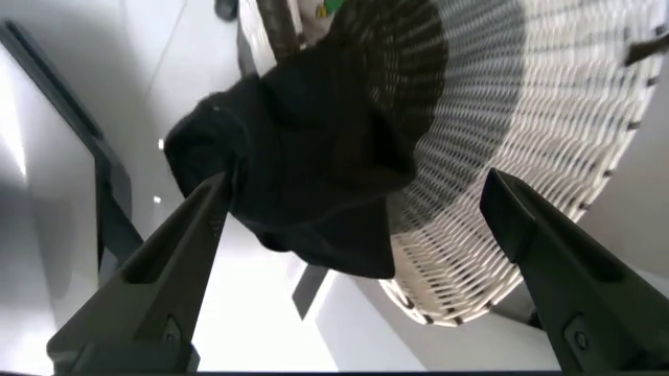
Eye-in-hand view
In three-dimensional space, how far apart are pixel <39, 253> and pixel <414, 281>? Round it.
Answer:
38 cm
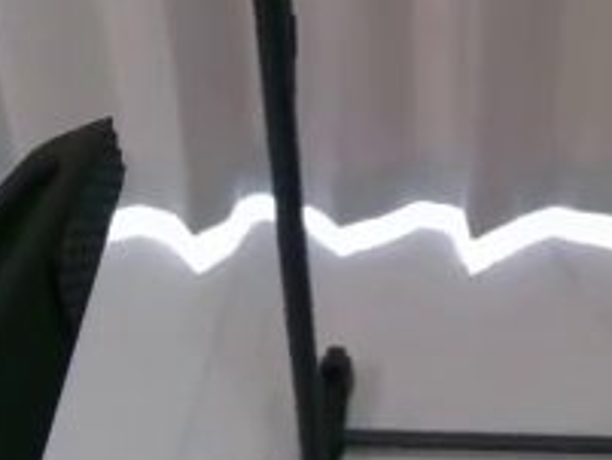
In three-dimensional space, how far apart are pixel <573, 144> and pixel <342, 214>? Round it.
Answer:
33 cm
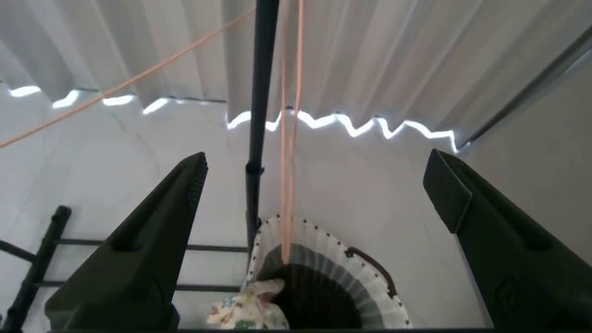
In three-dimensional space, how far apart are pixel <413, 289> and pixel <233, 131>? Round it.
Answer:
99 cm
